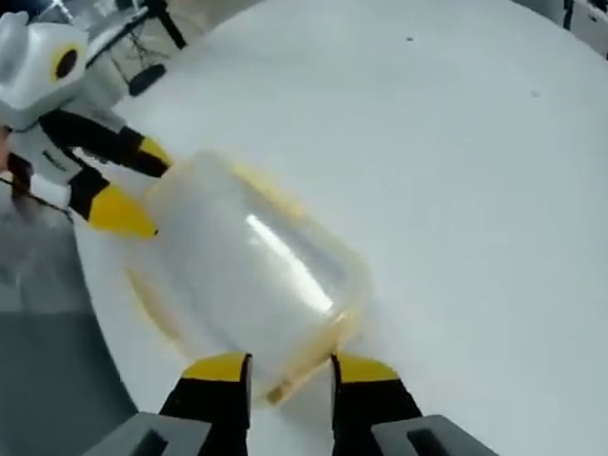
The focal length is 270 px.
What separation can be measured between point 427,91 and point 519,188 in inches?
6.30

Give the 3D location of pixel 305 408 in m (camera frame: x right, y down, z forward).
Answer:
(0.003, 0.138, 0.174)

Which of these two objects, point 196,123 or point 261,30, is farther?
point 261,30

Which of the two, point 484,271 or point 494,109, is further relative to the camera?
point 494,109

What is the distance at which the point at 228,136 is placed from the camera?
1.029ft

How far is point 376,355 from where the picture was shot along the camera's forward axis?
18.1 centimetres

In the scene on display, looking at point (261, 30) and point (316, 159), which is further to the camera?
point (261, 30)

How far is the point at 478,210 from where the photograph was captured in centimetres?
20.7

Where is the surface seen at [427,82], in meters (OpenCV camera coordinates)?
(0.160, -0.185, 0.284)

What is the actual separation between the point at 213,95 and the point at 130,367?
1.276ft

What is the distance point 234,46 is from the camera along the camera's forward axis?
0.441 meters

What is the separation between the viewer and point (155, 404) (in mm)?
192

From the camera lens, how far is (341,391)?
0.082m

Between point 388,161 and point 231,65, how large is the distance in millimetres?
339

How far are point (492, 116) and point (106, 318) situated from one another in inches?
20.20

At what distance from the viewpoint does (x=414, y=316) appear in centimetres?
18.6

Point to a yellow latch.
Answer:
[282, 391]

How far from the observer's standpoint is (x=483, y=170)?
0.724 ft
